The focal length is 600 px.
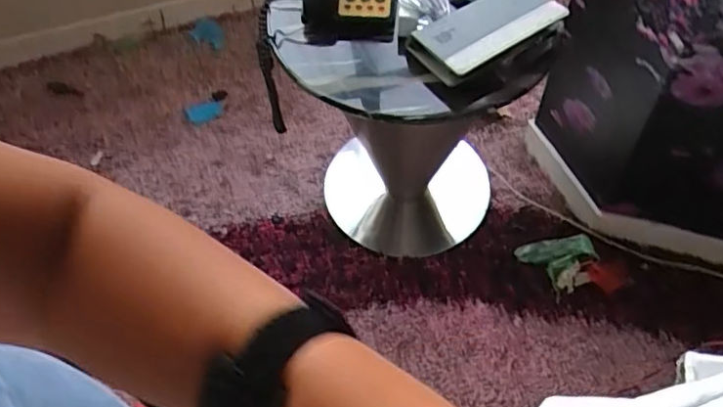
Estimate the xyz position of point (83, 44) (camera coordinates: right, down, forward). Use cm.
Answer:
(-70.5, -40.4, 153.0)

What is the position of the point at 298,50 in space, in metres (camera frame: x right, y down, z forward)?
(-0.098, -0.240, 0.936)

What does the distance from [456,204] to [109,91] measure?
34.35 inches

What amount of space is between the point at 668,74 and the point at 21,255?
0.983m

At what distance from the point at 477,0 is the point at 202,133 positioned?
2.488 feet

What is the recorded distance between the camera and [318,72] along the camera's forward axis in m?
0.916

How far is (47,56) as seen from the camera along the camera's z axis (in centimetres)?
152.8

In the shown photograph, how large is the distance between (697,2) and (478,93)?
34.1 cm

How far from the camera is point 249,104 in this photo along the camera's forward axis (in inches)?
58.34

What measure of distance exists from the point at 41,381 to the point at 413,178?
0.982 metres

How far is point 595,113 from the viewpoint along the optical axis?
1.204 meters

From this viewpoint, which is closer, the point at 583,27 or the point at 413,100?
the point at 413,100

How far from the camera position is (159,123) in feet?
4.671

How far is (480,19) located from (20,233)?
2.630ft

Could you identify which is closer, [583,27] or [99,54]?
[583,27]

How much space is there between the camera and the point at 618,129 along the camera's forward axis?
1.165 metres

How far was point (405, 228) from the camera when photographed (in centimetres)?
144.0

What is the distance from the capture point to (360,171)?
1.862 m

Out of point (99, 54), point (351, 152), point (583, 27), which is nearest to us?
point (583, 27)

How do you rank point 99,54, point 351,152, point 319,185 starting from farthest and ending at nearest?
point 351,152, point 99,54, point 319,185

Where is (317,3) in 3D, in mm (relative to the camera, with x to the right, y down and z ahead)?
(-72, -324, 963)

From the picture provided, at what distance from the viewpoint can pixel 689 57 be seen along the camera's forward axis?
927mm

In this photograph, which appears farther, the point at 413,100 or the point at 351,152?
the point at 351,152
